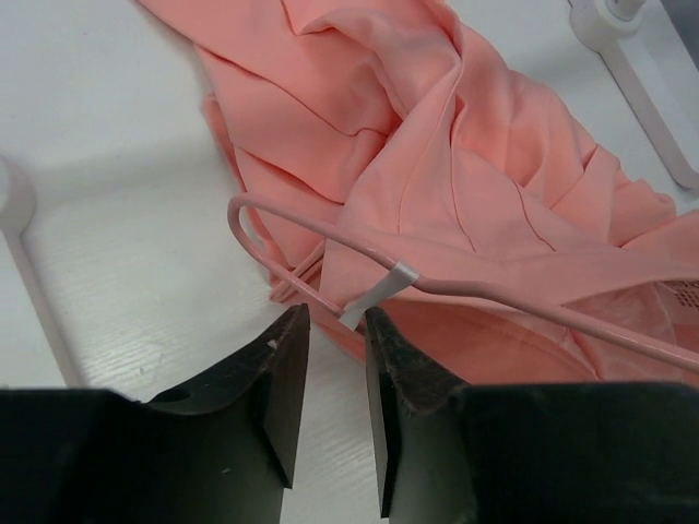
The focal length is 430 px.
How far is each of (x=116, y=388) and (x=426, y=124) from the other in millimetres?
212

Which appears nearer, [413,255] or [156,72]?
[413,255]

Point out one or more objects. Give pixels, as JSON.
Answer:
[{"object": "pink wire hanger", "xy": [513, 295]}]

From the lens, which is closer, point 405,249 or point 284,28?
point 405,249

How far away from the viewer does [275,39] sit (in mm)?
275

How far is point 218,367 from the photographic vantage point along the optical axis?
0.302 ft

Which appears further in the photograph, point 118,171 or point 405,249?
point 118,171

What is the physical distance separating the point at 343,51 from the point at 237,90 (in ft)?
0.229

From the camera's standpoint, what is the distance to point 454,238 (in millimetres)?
200

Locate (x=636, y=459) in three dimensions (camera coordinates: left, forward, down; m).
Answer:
(-0.021, 0.031, 0.014)

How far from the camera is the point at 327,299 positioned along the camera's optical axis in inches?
7.05

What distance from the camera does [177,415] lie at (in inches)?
1.69

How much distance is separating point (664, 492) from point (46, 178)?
295mm

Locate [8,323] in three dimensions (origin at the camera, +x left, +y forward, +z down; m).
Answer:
(0.167, 0.204, 0.027)

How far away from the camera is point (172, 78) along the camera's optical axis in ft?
0.902

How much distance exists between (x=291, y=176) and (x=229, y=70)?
78 mm

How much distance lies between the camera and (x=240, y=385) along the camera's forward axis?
0.263 feet

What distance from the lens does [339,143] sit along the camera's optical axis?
0.860ft
